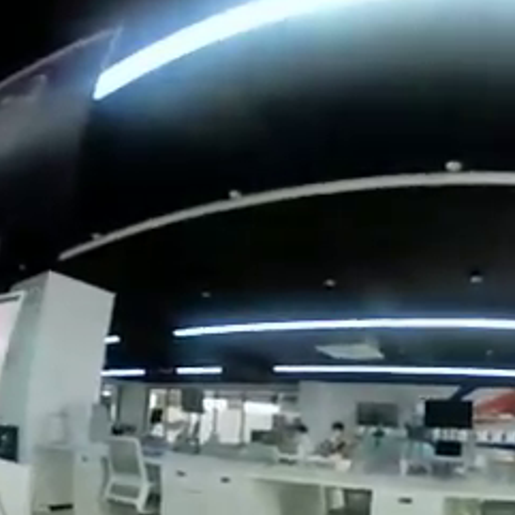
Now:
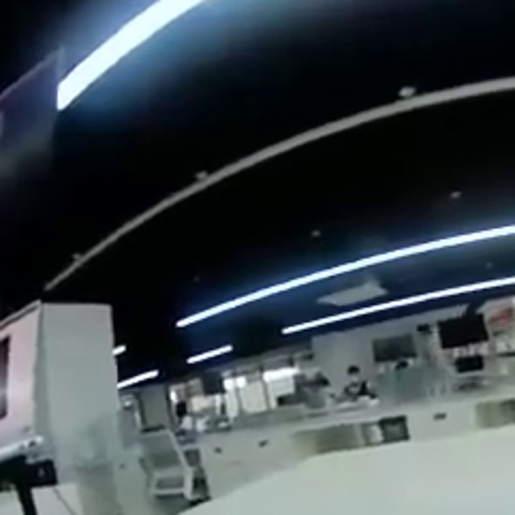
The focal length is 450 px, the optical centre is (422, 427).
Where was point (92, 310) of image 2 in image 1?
[97, 294]
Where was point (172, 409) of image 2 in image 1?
[147, 413]
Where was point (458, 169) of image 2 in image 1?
[483, 253]
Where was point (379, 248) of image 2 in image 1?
[387, 313]
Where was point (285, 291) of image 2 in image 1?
[285, 330]
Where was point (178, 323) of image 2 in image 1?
[175, 332]
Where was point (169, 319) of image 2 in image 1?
[168, 325]
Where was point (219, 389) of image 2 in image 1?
[197, 408]
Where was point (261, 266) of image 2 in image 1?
[269, 299]
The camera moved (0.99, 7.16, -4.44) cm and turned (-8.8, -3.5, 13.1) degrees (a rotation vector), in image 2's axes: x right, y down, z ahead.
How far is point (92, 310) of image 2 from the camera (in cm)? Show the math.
Same point in image 1: (97, 294)
Lens distortion: too large to triangulate
Estimated depth ≈ 386.8 cm
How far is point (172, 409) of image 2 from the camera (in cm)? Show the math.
Same point in image 1: (147, 413)
Lens distortion: too large to triangulate
Estimated depth ≈ 471.8 cm
